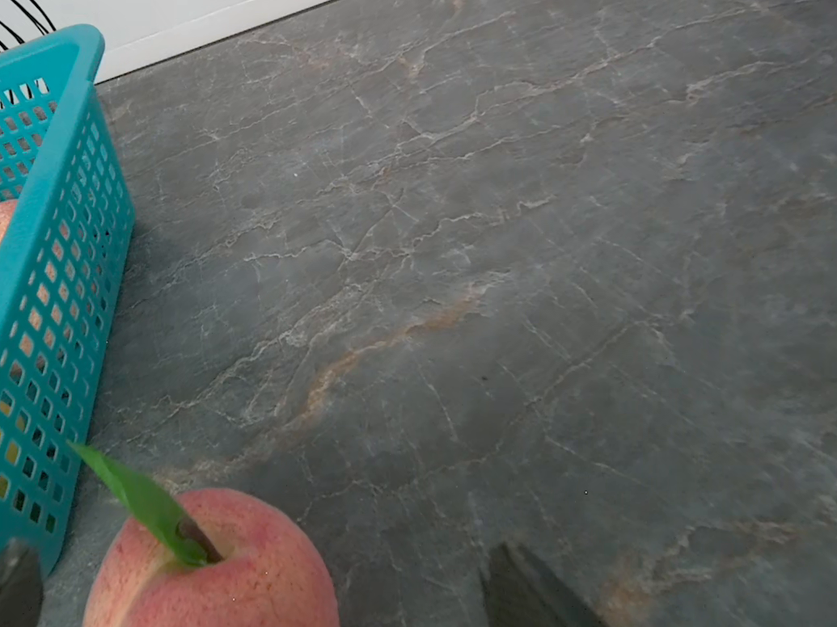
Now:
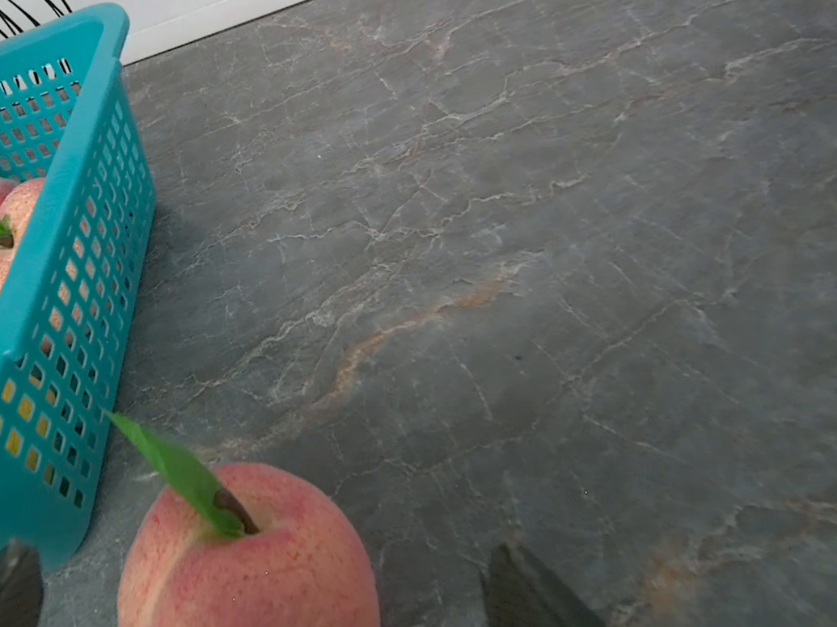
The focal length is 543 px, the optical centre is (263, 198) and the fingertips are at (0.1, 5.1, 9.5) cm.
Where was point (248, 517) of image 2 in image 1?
[211, 545]
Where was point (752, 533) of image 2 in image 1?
[703, 553]
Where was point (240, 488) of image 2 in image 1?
[205, 516]
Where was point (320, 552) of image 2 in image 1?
[280, 580]
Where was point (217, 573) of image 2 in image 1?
[176, 603]
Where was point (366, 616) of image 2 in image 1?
out of view
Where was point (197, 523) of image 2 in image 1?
[160, 552]
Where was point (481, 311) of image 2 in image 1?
[449, 332]
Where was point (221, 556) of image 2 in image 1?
[182, 586]
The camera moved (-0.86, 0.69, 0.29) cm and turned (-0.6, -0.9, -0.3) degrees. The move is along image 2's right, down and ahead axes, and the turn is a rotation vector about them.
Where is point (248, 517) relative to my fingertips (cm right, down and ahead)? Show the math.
Same point in image 1: (211, 545)
Lens distortion: small
Without the rotation = (211, 545) rotated by (0.6, 0.9, 0.3) degrees = (218, 536)
Parallax in x = 218 − 248 = -30 px
Pixels from centre = 218 − 263 = -45 px
Depth = (focal length × move right − pixels from centre × move ahead) / parallax = (543 × (-0.86) − (-45) × 0.29) / (-30) = (-466.98 − (-13.05)) / (-30) = -453.93 / (-30) = 15.1 cm
Right of the camera ≈ -0.4 cm
Down from the camera ≈ 8.3 cm
Offset = (right, down, depth) − fingertips = (-0.4, 8.3, 15.1) − (0.1, 5.1, 9.5) = (-0.5, 3.2, 5.6) cm
Between the fingers? no
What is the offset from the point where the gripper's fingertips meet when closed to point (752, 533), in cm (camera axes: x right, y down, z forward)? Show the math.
Same point in image 1: (703, 553)
Lens distortion: small
Without the rotation = (703, 553) rotated by (0.6, 0.9, 0.3) degrees = (712, 552)
Parallax in x = 712 − 752 = -40 px
Pixels from centre = 712 − 263 = 449 px
Depth = (focal length × move right − pixels from centre × move ahead) / parallax = (543 × (-0.86) − 449 × 0.29) / (-40) = (-466.98 − 130.21) / (-40) = -597.19 / (-40) = 14.9 cm
Right of the camera ≈ 13.5 cm
Down from the camera ≈ 8.6 cm
Offset = (right, down, depth) − fingertips = (13.5, 8.6, 14.9) − (0.1, 5.1, 9.5) = (13.4, 3.5, 5.4) cm
Between the fingers? no
